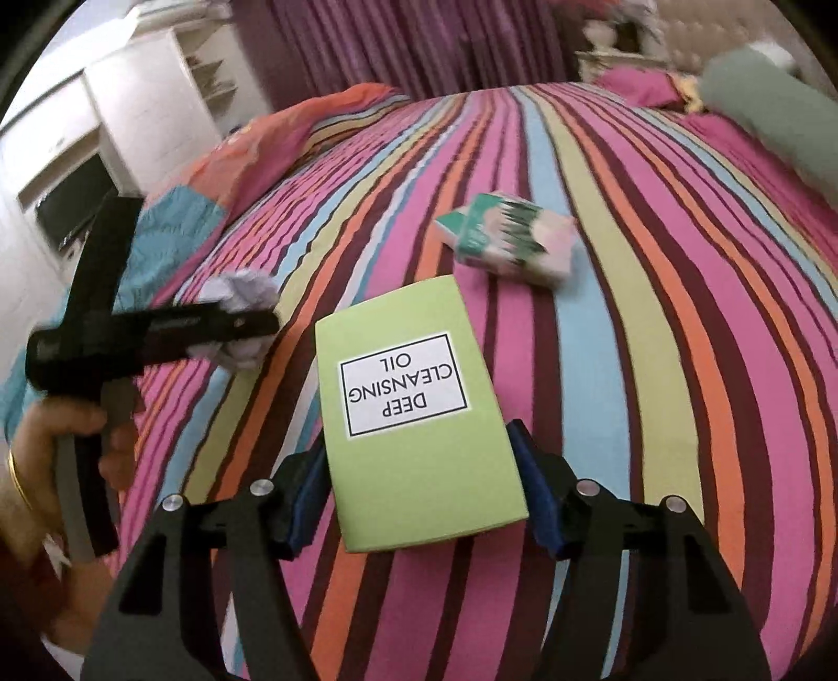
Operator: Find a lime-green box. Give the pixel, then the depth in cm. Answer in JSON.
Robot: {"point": [419, 472], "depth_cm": 8.8}
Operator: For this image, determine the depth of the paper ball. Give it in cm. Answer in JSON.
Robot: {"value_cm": 18.3}
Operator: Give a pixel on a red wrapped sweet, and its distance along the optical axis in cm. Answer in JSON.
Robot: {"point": null, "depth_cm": null}
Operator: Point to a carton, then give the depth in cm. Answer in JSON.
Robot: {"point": [510, 244], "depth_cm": 18.3}
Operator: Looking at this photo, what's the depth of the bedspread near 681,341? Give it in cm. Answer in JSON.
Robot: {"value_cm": 13.7}
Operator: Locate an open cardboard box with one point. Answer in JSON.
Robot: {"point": null}
